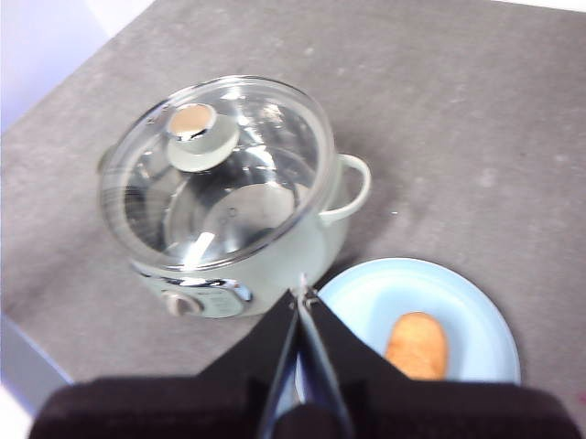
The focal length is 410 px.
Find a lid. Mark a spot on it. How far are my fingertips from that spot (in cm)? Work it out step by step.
Where the fingertips would meet: pixel (299, 297), depth ≈ 13.4 cm
Lid: pixel (208, 194), depth ≈ 52.2 cm
Ahead = object depth - fingertip depth = 52.2 - 13.4 = 38.8 cm
Right of the fingertips ≈ -11.6 cm
Down from the fingertips ≈ -5.6 cm
Straight-line distance = √(ahead² + right² + down²) = √(38.8² + (-11.6)² + (-5.6)²) = 40.9 cm
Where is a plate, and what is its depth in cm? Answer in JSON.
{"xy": [373, 293], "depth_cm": 43.5}
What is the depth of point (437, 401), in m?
0.06
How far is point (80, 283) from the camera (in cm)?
52.9
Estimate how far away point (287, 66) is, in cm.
68.1
